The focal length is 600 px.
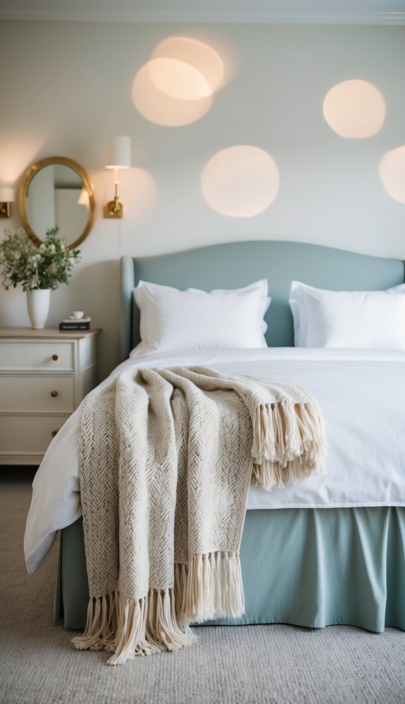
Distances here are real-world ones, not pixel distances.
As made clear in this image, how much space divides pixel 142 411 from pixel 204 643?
0.69m

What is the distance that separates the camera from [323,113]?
12.2 feet

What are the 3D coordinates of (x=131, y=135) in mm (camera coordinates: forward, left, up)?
(3693, 439, 1339)

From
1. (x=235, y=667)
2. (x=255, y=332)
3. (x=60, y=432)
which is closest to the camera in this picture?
(x=235, y=667)

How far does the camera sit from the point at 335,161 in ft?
12.2

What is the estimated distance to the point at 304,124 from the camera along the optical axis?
372 cm

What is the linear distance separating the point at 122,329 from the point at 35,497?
1.92 m

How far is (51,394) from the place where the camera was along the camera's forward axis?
323 cm

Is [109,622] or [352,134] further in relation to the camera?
[352,134]

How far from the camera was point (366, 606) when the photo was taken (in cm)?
177

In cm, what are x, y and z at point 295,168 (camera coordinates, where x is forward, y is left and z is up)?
(372, -58, 114)

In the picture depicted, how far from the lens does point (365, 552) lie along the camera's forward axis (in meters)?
1.76

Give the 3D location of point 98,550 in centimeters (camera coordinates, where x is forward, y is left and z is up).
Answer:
(165, 29, -55)

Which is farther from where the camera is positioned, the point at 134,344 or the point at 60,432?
the point at 134,344

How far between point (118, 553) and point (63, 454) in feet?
1.05

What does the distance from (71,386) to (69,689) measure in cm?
193

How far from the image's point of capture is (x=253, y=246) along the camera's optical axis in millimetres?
3684

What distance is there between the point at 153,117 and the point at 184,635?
9.91 ft

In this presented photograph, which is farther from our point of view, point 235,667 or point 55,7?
point 55,7

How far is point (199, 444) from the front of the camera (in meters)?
1.67

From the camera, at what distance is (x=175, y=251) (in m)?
3.76

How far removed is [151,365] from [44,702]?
4.90 ft

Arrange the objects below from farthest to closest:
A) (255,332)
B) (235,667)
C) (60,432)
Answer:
(255,332) > (60,432) > (235,667)
